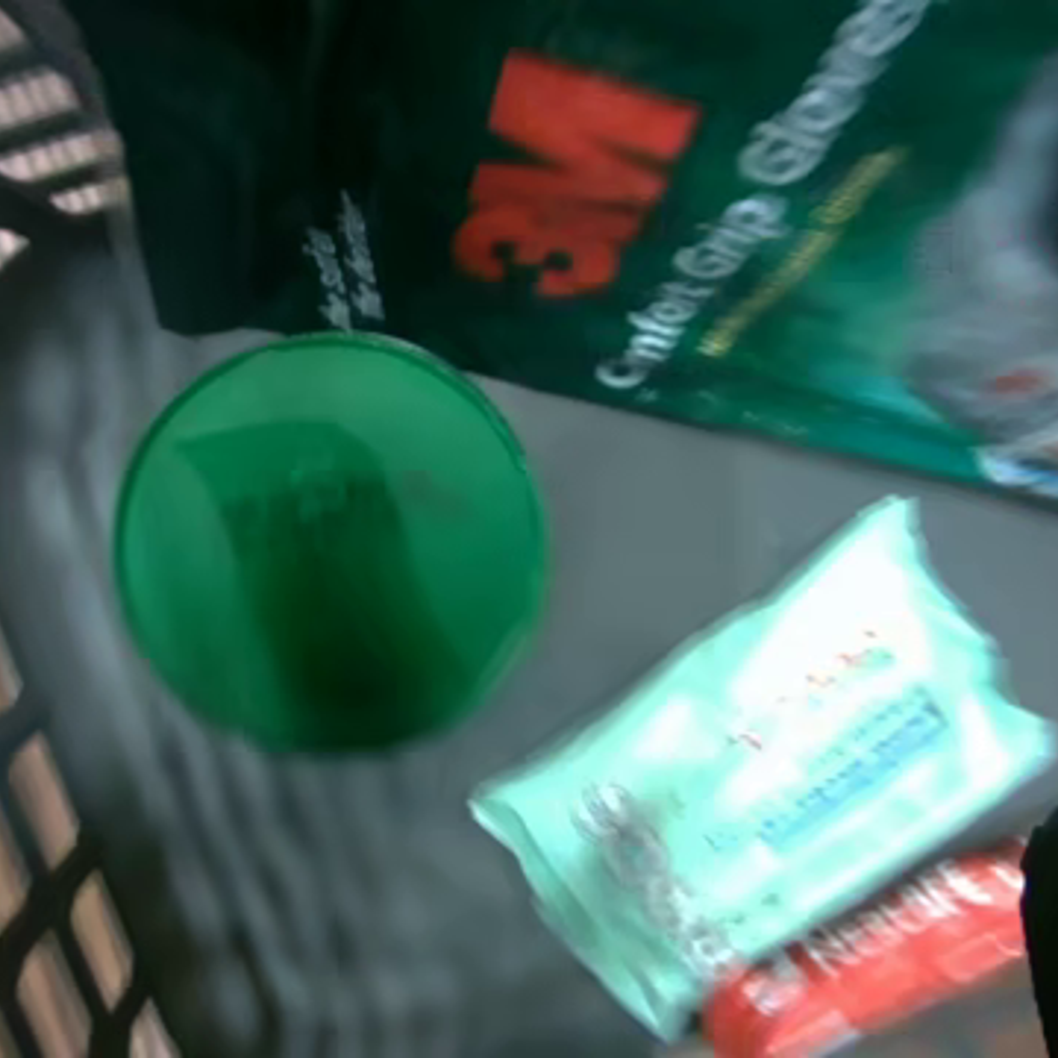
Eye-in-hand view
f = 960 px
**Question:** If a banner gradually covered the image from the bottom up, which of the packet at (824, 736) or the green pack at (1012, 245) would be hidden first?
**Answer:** the packet

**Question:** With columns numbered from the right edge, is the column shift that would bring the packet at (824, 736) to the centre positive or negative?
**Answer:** positive

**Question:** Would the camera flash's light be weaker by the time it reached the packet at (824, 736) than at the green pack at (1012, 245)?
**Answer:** yes

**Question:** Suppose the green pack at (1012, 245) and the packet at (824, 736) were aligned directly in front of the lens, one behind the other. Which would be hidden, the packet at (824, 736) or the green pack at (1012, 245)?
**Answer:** the packet

